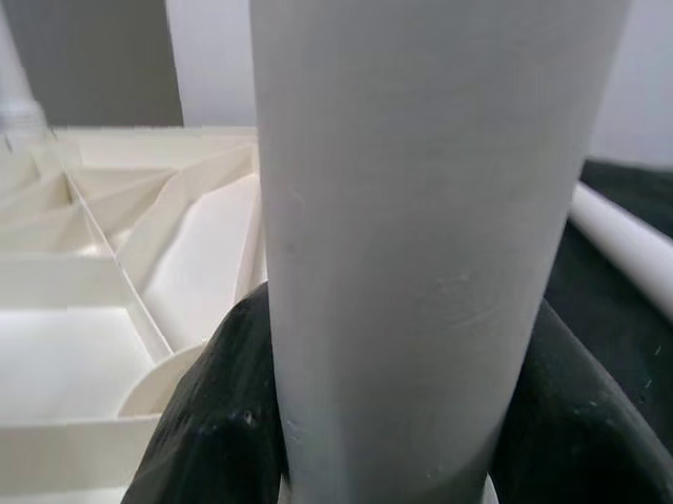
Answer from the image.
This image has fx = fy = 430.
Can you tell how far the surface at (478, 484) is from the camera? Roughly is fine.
Around 0.06 meters.

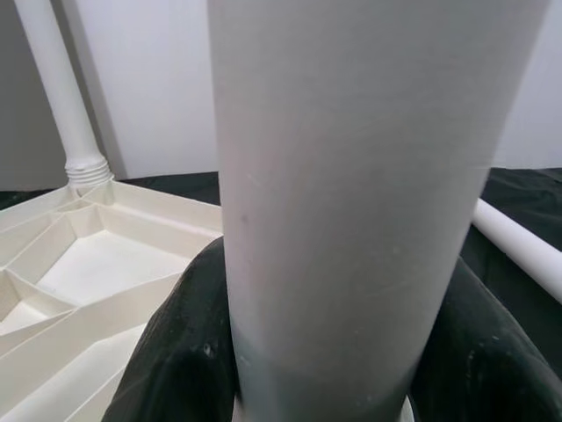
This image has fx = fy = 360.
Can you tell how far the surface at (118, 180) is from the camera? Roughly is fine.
Around 0.52 meters.

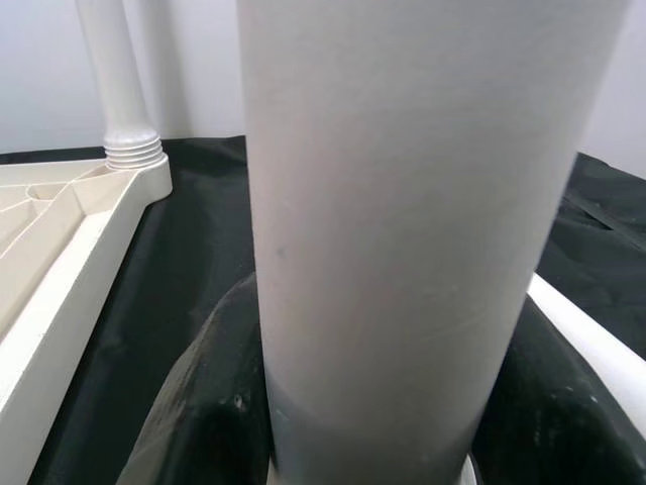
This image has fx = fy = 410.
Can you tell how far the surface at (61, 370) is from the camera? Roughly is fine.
Around 0.20 meters.

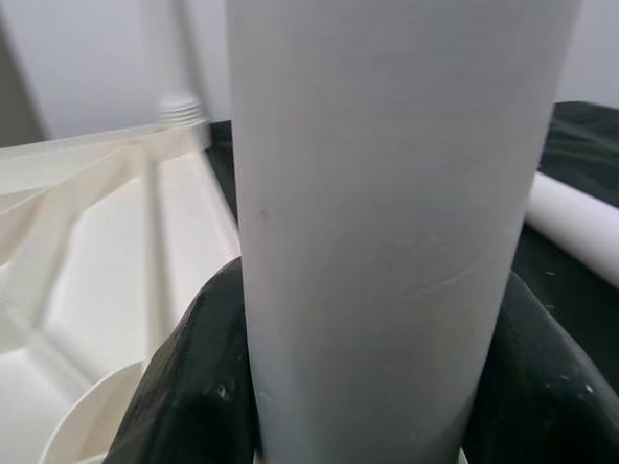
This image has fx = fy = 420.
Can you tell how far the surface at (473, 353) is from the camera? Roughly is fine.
Around 0.06 meters.

